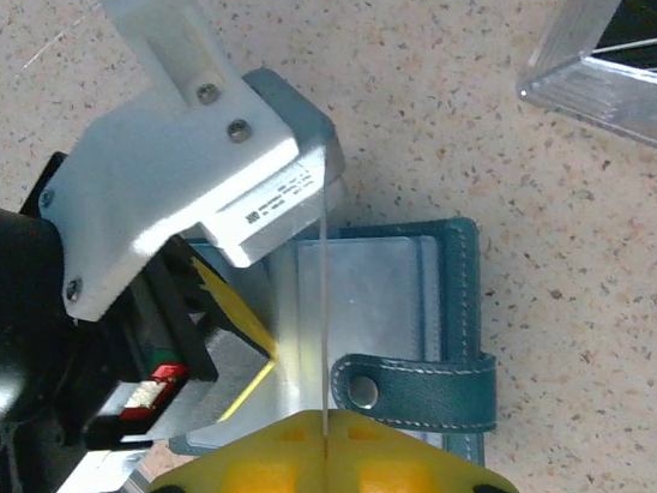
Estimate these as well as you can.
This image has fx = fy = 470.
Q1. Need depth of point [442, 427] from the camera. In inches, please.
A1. The range from the camera to point [442, 427] is 5.7 inches.

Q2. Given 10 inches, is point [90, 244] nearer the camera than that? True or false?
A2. True

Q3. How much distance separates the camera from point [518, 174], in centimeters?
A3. Along the camera's viewing axis, point [518, 174] is 17.6 centimeters out.

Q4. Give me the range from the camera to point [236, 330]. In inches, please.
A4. The camera sees point [236, 330] at a depth of 6.0 inches.

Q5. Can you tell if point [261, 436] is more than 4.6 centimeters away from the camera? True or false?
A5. True

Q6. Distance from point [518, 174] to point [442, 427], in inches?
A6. The segment joining point [442, 427] and point [518, 174] has a length of 3.8 inches.

